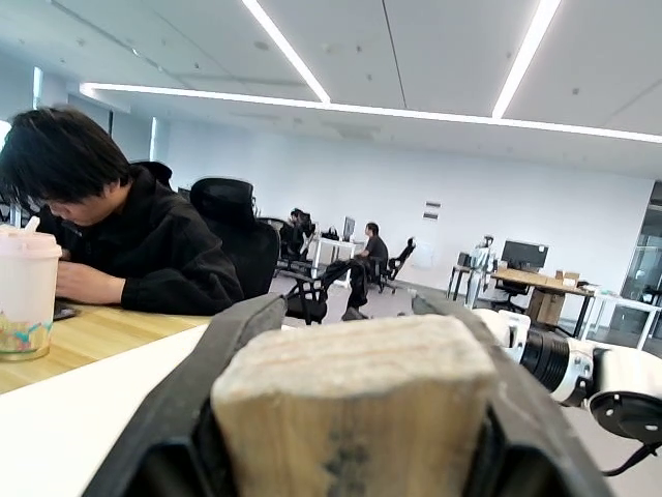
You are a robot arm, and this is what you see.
Q: What's the distance to pixel (30, 259) from the camera position?
A: 42 centimeters
Q: what depth is pixel (166, 236) at
A: 79 centimeters
Q: I want the one farther from the camera, pixel (333, 329) or pixel (647, 424).
A: pixel (647, 424)
Q: If I'm looking through this camera, how far away is pixel (468, 351)?
A: 6 centimeters
Q: What's the range from the camera to pixel (370, 463)?
A: 6 centimeters
